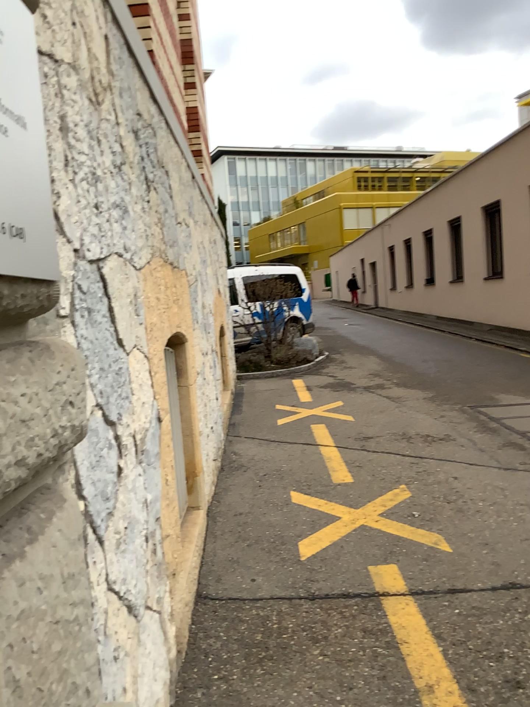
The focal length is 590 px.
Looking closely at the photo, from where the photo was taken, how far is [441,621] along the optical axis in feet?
8.02

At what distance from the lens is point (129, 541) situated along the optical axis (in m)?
1.86

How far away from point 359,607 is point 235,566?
70 centimetres

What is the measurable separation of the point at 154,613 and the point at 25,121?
146 cm

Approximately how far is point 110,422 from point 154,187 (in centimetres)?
144

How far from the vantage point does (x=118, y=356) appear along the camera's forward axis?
5.45 ft

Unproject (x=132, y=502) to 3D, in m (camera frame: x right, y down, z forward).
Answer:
(-0.41, 0.49, 1.84)

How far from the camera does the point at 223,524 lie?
3.52 m

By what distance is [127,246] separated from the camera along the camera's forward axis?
1854mm

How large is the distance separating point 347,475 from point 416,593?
1641 millimetres

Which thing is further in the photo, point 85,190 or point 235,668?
point 235,668

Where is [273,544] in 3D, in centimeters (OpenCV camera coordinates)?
(5, 109, 324)

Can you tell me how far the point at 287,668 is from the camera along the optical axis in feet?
7.11

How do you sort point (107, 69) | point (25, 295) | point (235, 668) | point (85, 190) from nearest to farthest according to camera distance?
point (25, 295) → point (85, 190) → point (107, 69) → point (235, 668)

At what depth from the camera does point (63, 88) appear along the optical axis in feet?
4.31

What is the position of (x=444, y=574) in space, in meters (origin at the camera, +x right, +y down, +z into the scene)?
(0.87, 1.10, 2.82)

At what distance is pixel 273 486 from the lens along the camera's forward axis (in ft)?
13.7

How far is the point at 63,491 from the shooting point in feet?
3.11

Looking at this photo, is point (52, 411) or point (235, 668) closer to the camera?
point (52, 411)

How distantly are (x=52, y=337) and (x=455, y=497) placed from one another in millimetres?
3365

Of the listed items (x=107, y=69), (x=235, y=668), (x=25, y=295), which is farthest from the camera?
(x=235, y=668)

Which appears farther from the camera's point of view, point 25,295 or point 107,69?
point 107,69

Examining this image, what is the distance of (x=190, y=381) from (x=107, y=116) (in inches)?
69.9
